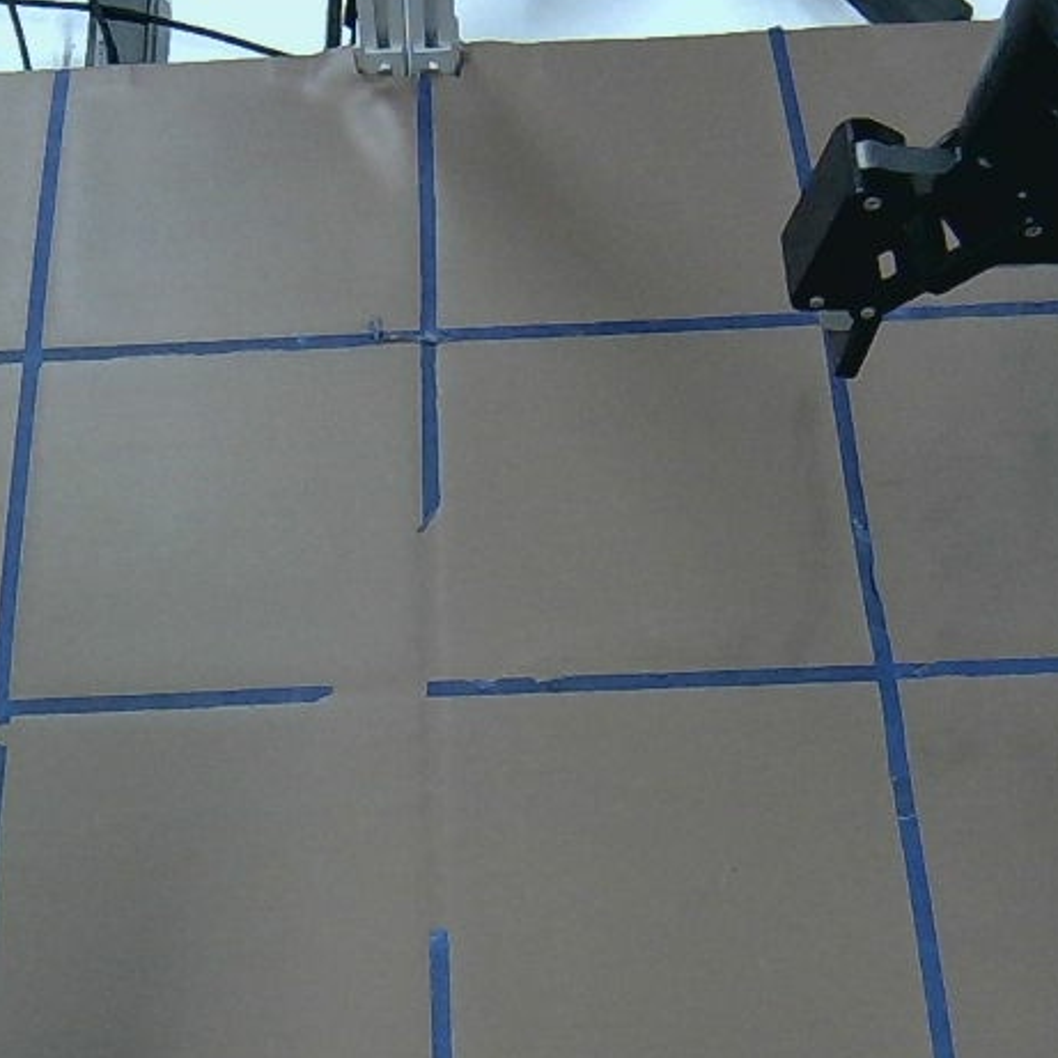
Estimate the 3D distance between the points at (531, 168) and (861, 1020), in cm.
57.7
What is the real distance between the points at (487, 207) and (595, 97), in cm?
11.0
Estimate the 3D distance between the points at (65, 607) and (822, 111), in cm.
58.5
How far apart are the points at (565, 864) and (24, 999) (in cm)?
28.9
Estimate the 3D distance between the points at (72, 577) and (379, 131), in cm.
36.9
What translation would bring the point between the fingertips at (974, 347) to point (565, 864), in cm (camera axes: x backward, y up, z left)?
-27.5, -20.6, 11.5
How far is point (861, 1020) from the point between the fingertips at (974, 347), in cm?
36.7
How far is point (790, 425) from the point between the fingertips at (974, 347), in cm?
38.5
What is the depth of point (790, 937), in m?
0.816
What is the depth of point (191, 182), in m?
1.043
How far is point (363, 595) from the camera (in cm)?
90.9
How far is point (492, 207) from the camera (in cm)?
102.4
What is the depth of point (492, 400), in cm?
95.7
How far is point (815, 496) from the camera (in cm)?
92.1
